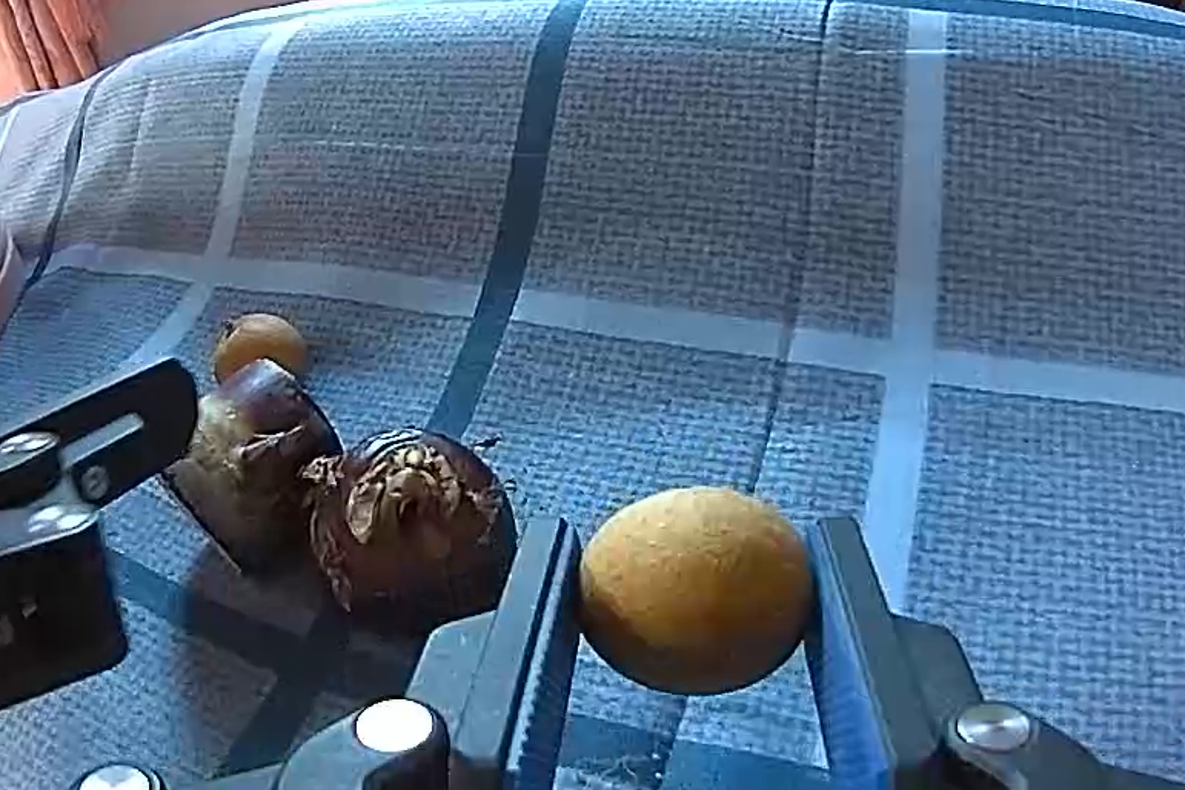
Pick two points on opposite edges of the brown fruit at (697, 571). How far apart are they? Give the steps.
Real size ~ 2.5 cm
Opposite edges: (697, 486), (697, 695)
Apparent size = 695 - 486 = 209 px
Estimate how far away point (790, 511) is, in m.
0.190
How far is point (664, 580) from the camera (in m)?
0.103
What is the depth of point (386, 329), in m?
0.243
